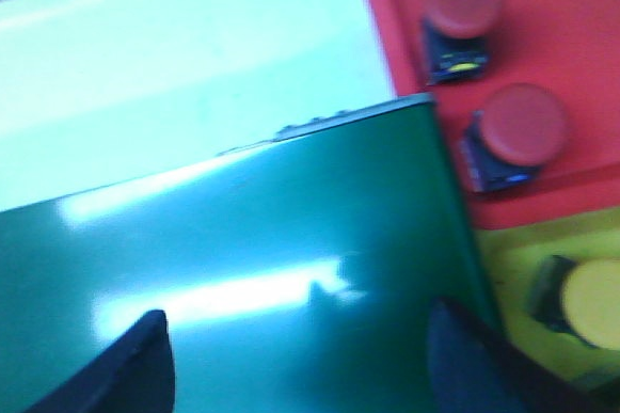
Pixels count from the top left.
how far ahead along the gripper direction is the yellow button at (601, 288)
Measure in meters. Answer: 0.097 m
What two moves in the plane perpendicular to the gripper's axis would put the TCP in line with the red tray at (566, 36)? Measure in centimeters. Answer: 15.6 cm to the right; 5.2 cm up
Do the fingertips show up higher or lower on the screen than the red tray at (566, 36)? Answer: lower
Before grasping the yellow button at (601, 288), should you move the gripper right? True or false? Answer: true
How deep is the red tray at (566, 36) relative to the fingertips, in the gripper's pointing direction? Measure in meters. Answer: 0.229 m
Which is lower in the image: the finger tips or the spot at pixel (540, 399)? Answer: the spot at pixel (540, 399)
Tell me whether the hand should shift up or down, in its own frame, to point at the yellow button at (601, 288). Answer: down
